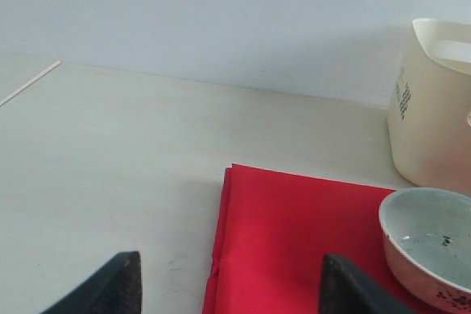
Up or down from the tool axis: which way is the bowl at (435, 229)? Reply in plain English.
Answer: The gripper should go down.
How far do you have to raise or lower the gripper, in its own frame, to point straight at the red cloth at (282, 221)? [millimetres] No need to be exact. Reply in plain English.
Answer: Move 101 millimeters down.
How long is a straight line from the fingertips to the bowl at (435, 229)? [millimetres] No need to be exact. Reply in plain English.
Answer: 309 millimeters, roughly.
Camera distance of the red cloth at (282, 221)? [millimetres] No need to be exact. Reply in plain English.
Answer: 376 millimeters, roughly.
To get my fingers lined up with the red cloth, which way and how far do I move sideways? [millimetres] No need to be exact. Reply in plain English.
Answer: Something like 47 millimeters right.
